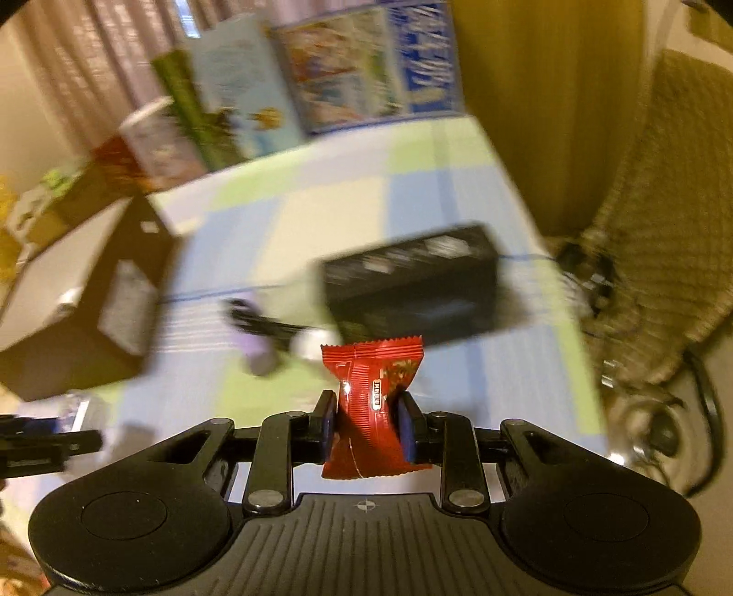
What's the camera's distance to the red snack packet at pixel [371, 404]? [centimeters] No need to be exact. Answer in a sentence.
The image puts the red snack packet at pixel [371, 404] at a depth of 13 cm.
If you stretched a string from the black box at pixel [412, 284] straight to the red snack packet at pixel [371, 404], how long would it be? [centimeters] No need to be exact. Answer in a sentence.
The segment joining the black box at pixel [412, 284] and the red snack packet at pixel [371, 404] has a length of 11 cm.
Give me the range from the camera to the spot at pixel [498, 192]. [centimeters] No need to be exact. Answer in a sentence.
Relative to the camera, the spot at pixel [498, 192] sits at a depth of 36 cm.
